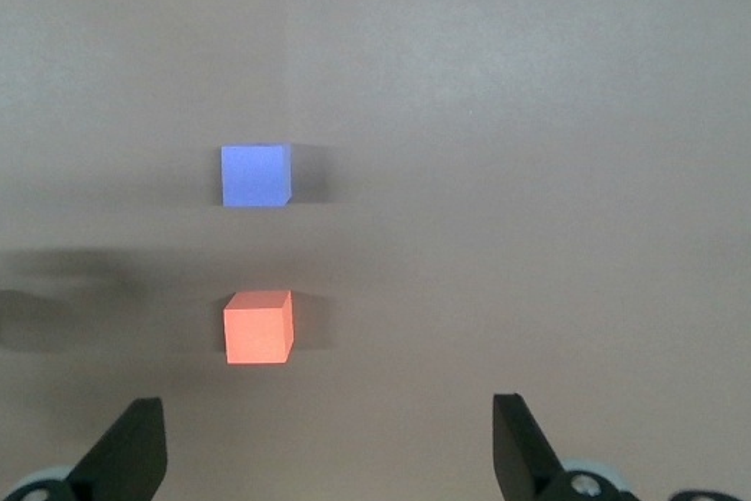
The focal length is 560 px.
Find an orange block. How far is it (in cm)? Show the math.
Location: (259, 326)
Opposite edges: (258, 291), (258, 364)
Size in the image = 364 - 291 = 73 px
Physical size ~ 7.9 cm
Distance = focal length * physical size / size in the image = 560 * 7.9 / 73 = 60.6 cm
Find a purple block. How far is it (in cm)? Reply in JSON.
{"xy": [256, 174], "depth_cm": 54.7}
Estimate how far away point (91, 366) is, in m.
0.654
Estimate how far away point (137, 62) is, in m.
0.592
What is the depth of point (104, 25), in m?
0.586
